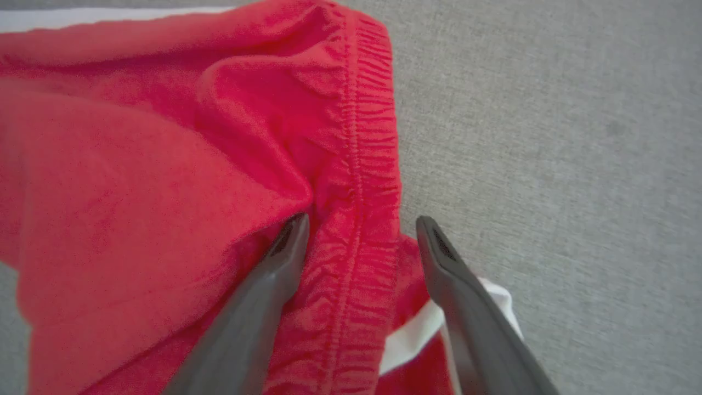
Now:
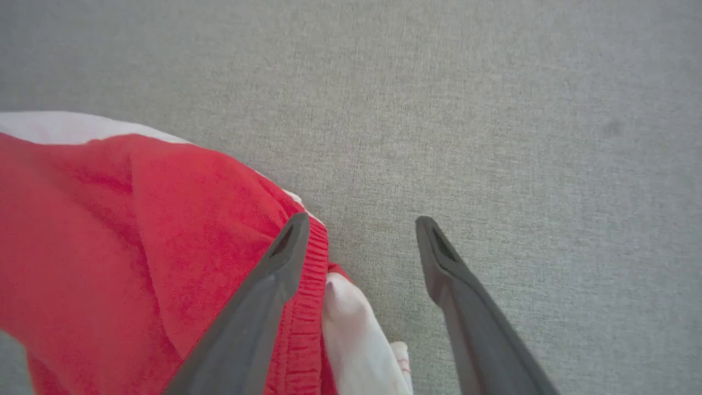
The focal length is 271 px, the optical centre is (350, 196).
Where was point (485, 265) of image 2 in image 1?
[637, 337]
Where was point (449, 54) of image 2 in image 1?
[629, 61]
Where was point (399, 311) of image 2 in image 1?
hidden
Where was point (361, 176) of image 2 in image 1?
[508, 196]
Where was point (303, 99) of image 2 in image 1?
[443, 77]
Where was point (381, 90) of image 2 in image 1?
[545, 88]
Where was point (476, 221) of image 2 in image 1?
[637, 283]
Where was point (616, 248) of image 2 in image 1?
out of view
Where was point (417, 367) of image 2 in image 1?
out of view
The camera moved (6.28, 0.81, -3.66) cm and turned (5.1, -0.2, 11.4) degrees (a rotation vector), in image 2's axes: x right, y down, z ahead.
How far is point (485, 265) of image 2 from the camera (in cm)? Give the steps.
In image 1: (637, 337)
Lens distortion: too large to triangulate
Estimated depth: about 14.0 cm
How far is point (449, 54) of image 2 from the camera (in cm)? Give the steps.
In image 1: (629, 61)
Lens distortion: too large to triangulate
Estimated depth: about 17.3 cm
